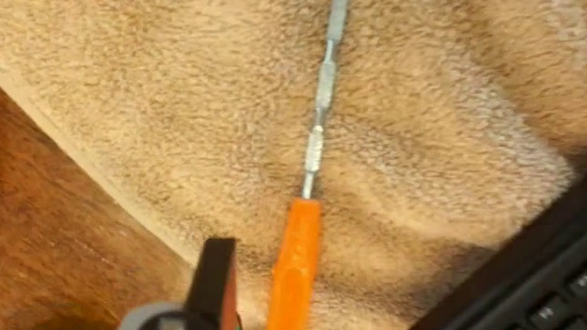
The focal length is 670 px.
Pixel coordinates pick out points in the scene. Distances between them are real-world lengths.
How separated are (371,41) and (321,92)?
0.028 m

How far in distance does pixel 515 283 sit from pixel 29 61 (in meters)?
0.214

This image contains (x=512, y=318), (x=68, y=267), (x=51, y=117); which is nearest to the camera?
(x=512, y=318)

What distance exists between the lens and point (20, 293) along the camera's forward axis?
0.309 m

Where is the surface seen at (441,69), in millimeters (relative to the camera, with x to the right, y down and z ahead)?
(59, -38, 268)

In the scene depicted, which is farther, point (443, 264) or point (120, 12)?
point (443, 264)

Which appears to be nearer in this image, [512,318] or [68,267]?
[512,318]

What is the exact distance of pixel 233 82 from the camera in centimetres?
27.3

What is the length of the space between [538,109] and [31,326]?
0.250 m

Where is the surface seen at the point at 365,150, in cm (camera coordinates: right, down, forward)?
(3.0, -0.6, 27.9)

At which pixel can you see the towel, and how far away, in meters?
(184,80), 0.275 meters

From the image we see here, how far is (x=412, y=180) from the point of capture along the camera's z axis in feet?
0.916

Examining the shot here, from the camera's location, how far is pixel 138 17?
0.878 feet

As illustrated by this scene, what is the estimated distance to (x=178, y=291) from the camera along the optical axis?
0.309m

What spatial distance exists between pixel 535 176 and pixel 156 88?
159mm

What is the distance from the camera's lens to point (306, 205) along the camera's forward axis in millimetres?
284

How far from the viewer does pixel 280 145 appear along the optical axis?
282 millimetres

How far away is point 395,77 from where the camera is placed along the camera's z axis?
0.893 feet
